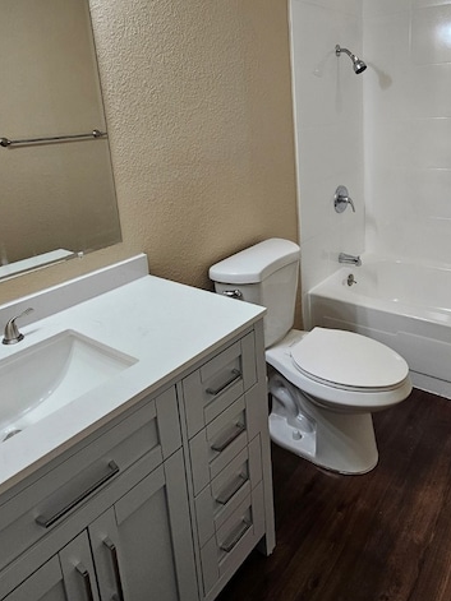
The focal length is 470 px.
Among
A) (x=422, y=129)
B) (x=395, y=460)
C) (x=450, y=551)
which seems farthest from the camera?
(x=422, y=129)

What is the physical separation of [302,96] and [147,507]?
5.73 feet

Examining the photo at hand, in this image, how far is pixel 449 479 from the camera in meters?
1.82

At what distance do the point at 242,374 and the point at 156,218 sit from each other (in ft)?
2.03

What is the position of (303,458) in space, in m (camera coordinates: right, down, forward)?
(0.32, 0.61, 1.99)

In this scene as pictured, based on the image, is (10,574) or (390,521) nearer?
(10,574)

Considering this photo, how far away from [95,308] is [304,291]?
4.17 ft

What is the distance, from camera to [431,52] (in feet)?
7.30

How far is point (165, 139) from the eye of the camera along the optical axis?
1.54m

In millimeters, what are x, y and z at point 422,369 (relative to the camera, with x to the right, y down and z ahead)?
(940, 312, 2233)

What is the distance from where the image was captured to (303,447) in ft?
6.50

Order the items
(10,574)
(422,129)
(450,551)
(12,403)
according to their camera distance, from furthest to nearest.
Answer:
(422,129) > (450,551) > (12,403) > (10,574)

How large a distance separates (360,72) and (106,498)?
2.17 meters

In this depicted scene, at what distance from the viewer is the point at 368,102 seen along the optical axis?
8.38 feet

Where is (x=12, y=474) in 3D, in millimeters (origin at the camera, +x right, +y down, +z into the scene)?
(-336, 265, 857)

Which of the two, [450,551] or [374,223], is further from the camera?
[374,223]

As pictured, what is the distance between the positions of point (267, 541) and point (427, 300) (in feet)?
5.48

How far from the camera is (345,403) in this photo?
167 centimetres

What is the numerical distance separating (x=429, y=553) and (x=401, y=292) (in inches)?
59.3

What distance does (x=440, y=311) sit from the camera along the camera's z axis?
7.09ft

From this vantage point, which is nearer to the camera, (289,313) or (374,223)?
(289,313)

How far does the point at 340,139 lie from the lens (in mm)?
2418

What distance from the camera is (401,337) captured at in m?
2.23
